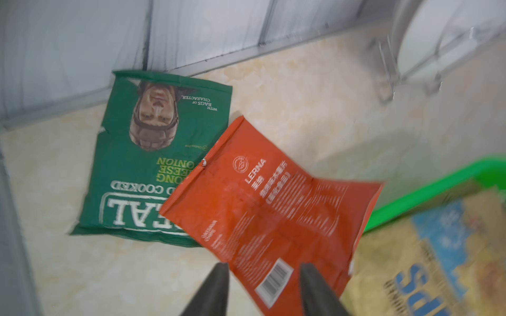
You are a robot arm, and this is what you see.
Find the offset of the dark green REAL bag near (166,121) from the fingertip point, expressed in the gripper frame. Measure in millimetres. Answer in JSON. Use signs: + is left and down and forward.
Answer:
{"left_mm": 150, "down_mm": -19, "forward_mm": 224}
The orange-red bag near (241,184): how far in front of the fingers, along the direction the hand points? Measure in millimetres. Answer in JSON.
Answer:
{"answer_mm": 182}
Give the lateral move that would center the gripper on the orange-red bag near (241,184). Measure in millimetres. Answer in JSON. Count left as positive.
Answer:
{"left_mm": 27}
